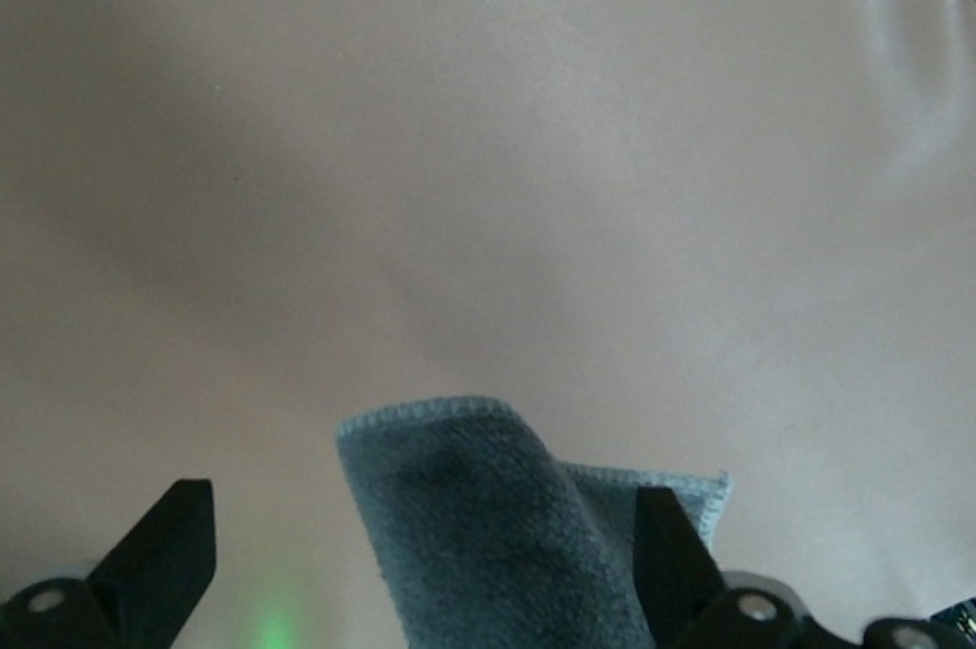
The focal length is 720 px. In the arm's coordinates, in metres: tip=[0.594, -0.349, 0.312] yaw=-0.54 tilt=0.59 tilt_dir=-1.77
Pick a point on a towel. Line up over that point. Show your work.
Towel: at (491, 542)
Spot straight below the gripper: (401, 403)
Offset right in the picture ≈ 0.015 m
Offset up in the picture ≈ -0.013 m
Picture right, in the arm's axes = (cos(yaw), sin(yaw)) = (cos(-0.54), sin(-0.54)) = (0.858, -0.514)
Picture up, in the arm's axes = (-sin(yaw), cos(yaw)) = (0.514, 0.858)
Move = offset right · picture right + offset up · picture up = 0.015 · (0.858, -0.514) + (-0.013) · (0.514, 0.858) = (0.006, -0.019) m
Target = tip + move = (0.594, -0.349) + (0.006, -0.019) = (0.600, -0.368) m
Distance to move = √(0.006² + (-0.019)²) = 0.01992 m
Lined up before moving (within 0.02 m)? 0.01992 < 0.02, so yes
